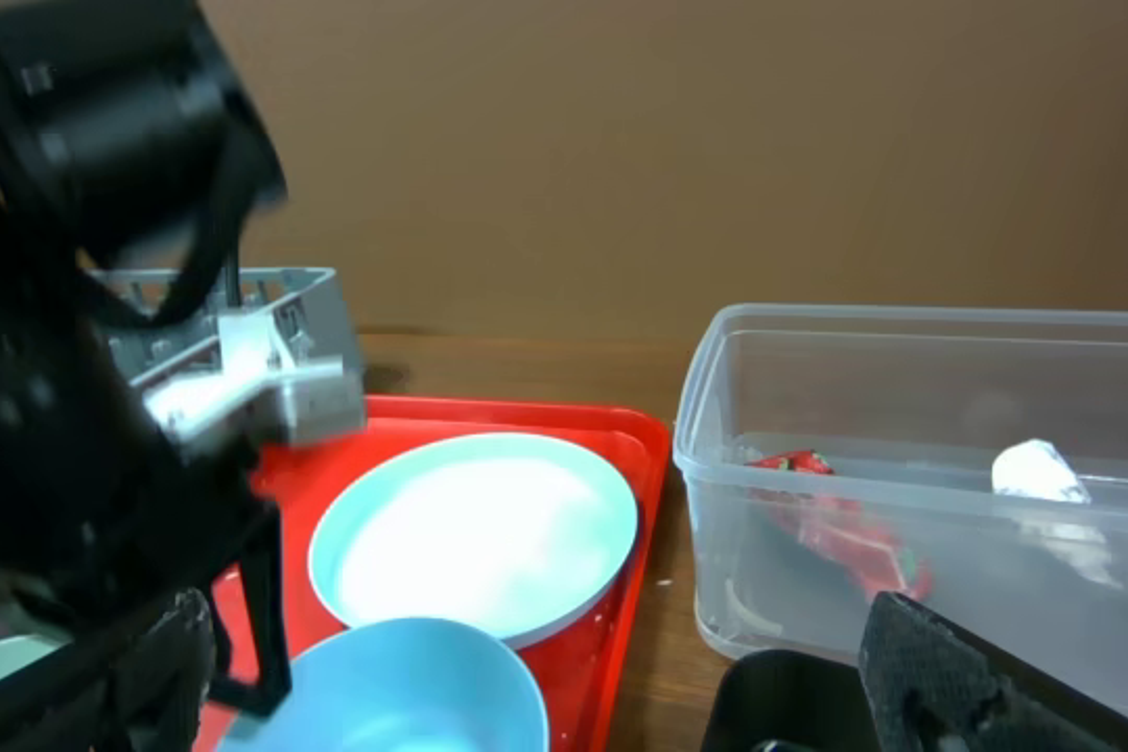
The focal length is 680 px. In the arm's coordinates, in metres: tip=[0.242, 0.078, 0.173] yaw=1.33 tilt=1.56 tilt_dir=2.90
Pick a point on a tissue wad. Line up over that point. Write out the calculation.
Tissue wad: pixel (1039, 471)
Going straight down, the gripper lands: below the picture
Gap right in the picture ~ 0.241 m
Gap up in the picture ~ 0.218 m
Picture right, in the arm's axes = (cos(yaw), sin(yaw)) = (cos(1.33), sin(1.33)) = (0.238, 0.971)
Picture up, in the arm's axes = (-sin(yaw), cos(yaw)) = (-0.971, 0.238)
Move = gap right * picture right + gap up * picture up = 0.241 * (0.238, 0.971) + 0.218 * (-0.971, 0.238) = (-0.154, 0.286) m
New position = tip + move = (0.242, 0.078) + (-0.154, 0.286) = (0.088, 0.364) m
Length of the move = sqrt((-0.154)**2 + 0.286**2) = 0.325 m
Lined up to begin with (within 0.02 m)? 0.325 >= 0.02, so no
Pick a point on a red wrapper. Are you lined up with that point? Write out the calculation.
Red wrapper: pixel (840, 529)
Going straight down, the gripper lands: below the picture
Gap right in the picture ~ 0.105 m
Gap up in the picture ~ 0.137 m
Picture right, in the arm's axes = (cos(yaw), sin(yaw)) = (cos(1.33), sin(1.33)) = (0.238, 0.971)
Picture up, in the arm's axes = (-sin(yaw), cos(yaw)) = (-0.971, 0.238)
Move = gap right * picture right + gap up * picture up = 0.105 * (0.238, 0.971) + 0.137 * (-0.971, 0.238) = (-0.108, 0.135) m
New position = tip + move = (0.242, 0.078) + (-0.108, 0.135) = (0.134, 0.213) m
Length of the move = sqrt((-0.108)**2 + 0.135**2) = 0.173 m
Lined up (within 0.02 m)? 0.173 >= 0.02, so no
